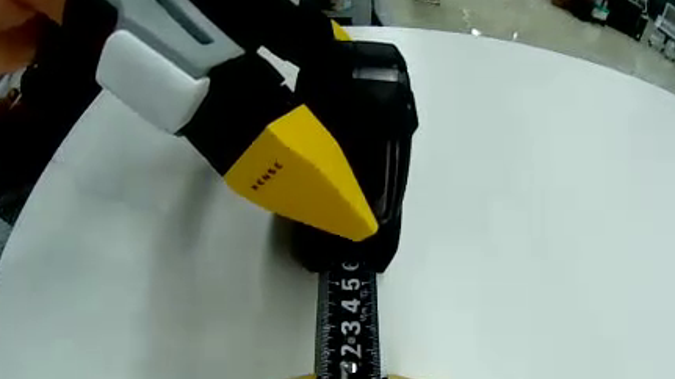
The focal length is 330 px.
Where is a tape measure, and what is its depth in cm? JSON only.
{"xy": [346, 342], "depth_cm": 11.8}
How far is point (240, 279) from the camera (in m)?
0.151
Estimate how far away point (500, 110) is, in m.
0.236
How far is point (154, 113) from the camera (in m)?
0.073
